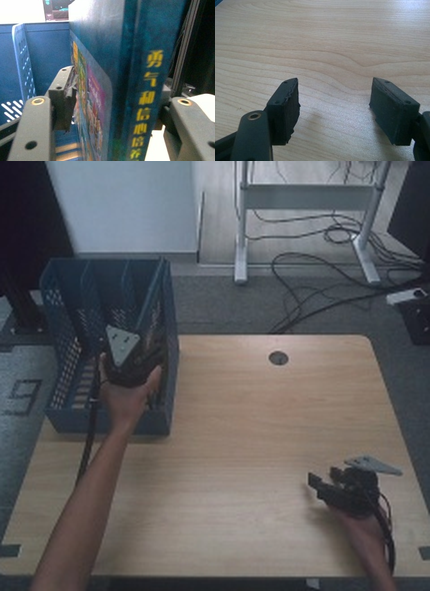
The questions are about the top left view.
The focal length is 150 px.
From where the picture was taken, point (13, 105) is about 26 centimetres away.
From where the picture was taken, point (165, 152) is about 34 centimetres away.
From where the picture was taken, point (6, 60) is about 23 centimetres away.
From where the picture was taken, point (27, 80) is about 20 centimetres away.
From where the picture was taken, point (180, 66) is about 146 centimetres away.
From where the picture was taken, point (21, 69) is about 17 centimetres away.
